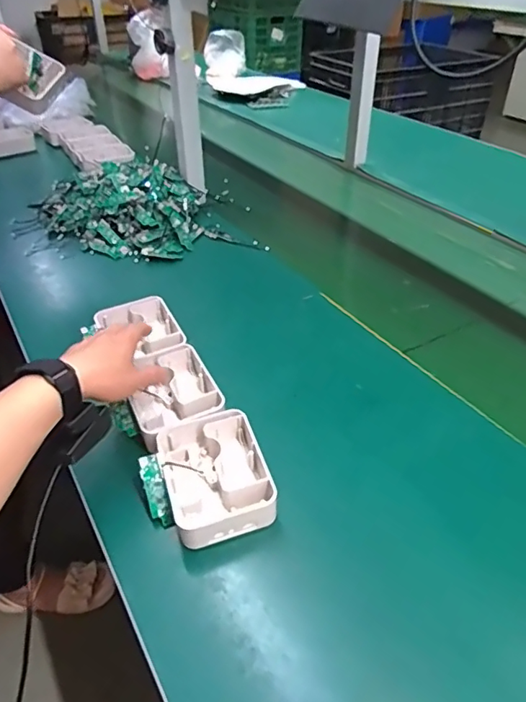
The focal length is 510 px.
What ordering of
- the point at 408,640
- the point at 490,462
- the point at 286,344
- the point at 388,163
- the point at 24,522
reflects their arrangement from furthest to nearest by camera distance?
the point at 388,163
the point at 24,522
the point at 286,344
the point at 490,462
the point at 408,640

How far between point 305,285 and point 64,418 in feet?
1.602

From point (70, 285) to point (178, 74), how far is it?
1.383 feet

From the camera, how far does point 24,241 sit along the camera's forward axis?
97.7 centimetres

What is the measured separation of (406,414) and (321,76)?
6.373 feet

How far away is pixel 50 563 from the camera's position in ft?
3.764

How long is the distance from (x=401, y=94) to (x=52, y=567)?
75.24 inches

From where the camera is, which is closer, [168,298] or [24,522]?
[168,298]

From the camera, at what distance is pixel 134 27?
195.4 cm

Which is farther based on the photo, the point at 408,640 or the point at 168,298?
the point at 168,298

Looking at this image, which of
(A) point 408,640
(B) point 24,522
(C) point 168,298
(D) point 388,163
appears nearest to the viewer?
(A) point 408,640

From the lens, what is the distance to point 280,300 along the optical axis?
858 millimetres

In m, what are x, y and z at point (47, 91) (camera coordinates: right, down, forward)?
(-0.366, -0.442, 0.874)

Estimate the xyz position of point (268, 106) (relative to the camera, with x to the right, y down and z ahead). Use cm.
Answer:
(1.8, -81.7, 171.7)

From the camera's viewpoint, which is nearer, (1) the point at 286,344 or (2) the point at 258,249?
(1) the point at 286,344

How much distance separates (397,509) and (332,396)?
0.186m

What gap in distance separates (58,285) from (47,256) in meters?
0.068

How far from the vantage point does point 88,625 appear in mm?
1219

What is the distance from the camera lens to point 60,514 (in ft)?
3.725

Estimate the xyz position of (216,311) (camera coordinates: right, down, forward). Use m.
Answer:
(-0.081, -0.068, 0.892)

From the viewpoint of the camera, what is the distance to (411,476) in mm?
633

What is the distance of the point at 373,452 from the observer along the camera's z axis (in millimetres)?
675

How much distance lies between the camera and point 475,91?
6.505 ft
